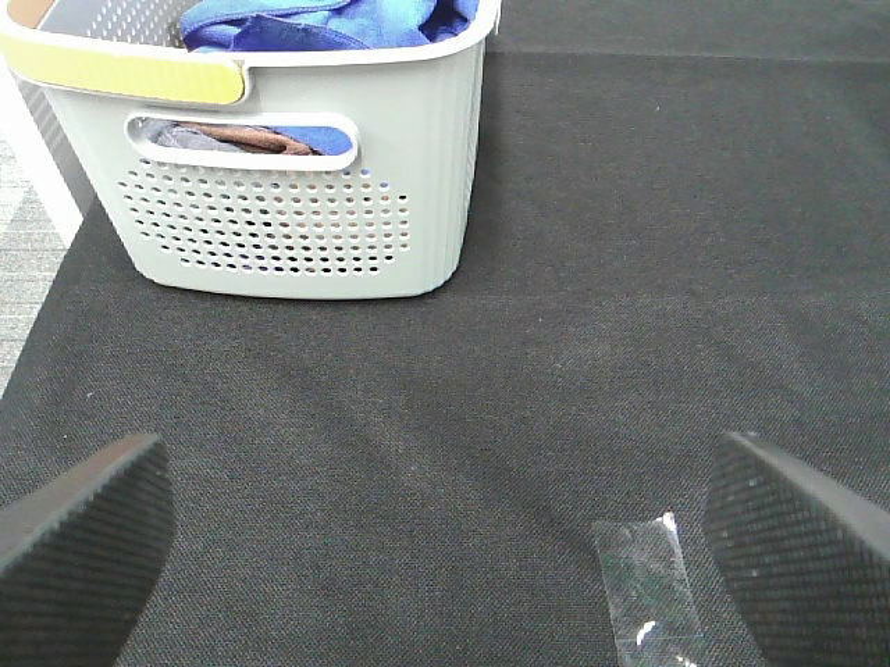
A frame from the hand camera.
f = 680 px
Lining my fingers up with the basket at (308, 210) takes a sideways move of 7.5 centimeters left.
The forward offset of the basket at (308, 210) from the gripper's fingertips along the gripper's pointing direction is 29.5 centimeters.
